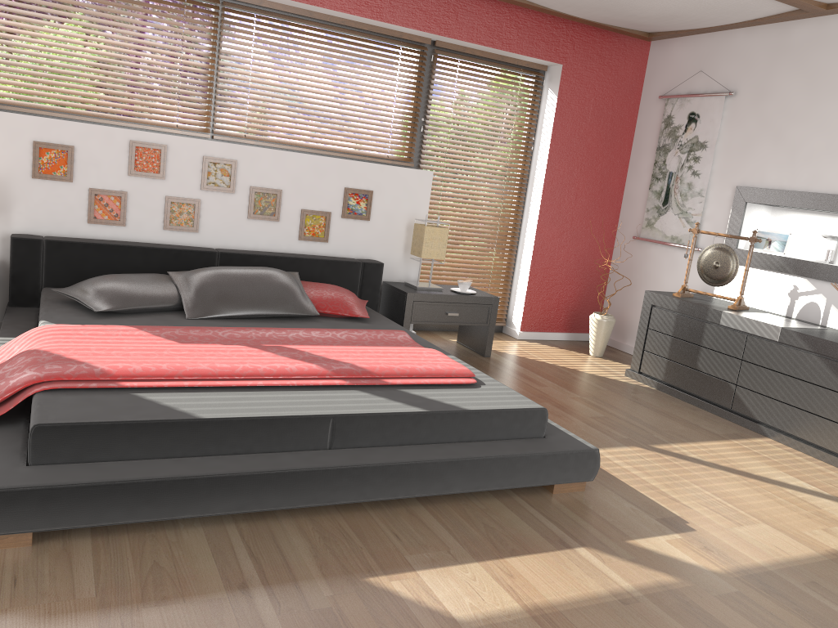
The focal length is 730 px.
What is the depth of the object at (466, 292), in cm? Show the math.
Edge pixels: (450, 289), (476, 292)
Real size ≈ 17.8 cm
Size in the image = sqrt((476 - 450)^2 + (292 - 289)^2) = 26 px
Distance = focal length * real size / size in the image = 730 * 17.8 / 26 = 499.8 cm
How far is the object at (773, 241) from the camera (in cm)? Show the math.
Edge pixels: (756, 234), (787, 239)
Real size ≈ 21.0 cm
Size in the image = sqrt((787 - 756)^2 + (239 - 234)^2) = 31 px
Distance = focal length * real size / size in the image = 730 * 21.0 / 31 = 494.5 cm
